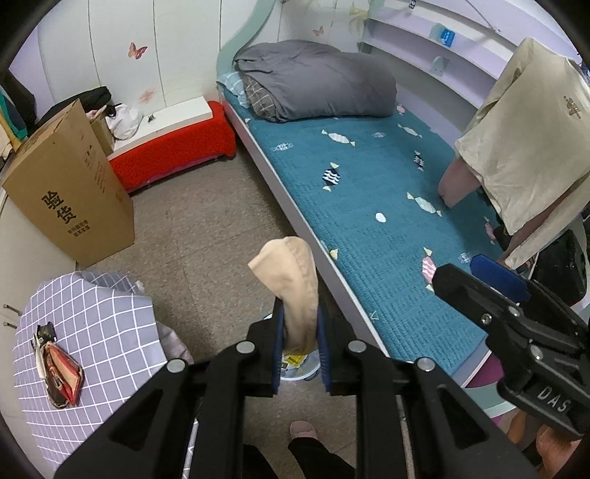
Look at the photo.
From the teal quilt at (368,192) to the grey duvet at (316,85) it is 0.585 m.
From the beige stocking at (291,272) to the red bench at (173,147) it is 1.344 m.
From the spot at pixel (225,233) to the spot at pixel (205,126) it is 0.640 m.
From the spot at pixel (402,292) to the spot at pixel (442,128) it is 1.237 m.
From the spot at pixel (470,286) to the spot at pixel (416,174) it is 1.029 m.
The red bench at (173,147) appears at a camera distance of 1.080 m.
